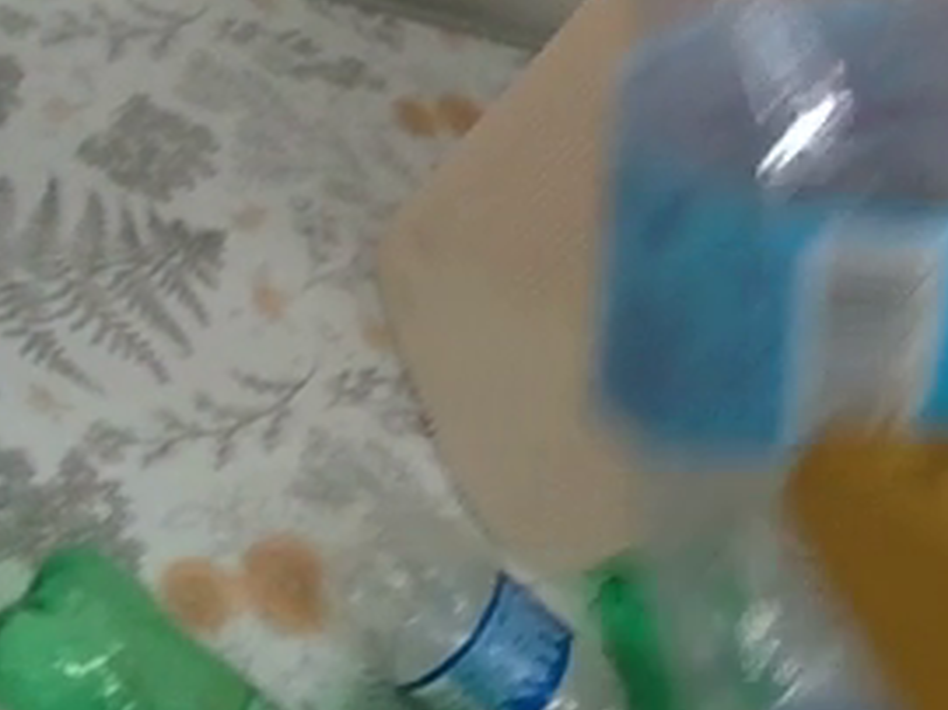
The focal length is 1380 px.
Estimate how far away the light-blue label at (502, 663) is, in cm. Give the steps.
Actual size ≈ 4.6 cm
Opposite edges: (466, 704), (550, 611)
Size in pixels = √((550 − 466)² + (704 − 611)²) = 125 px
Depth = focal length × actual size / size in pixels = 1380 × 4.6 / 125 = 50.8 cm
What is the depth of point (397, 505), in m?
0.583
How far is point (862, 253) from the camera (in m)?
0.140
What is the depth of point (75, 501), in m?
0.487
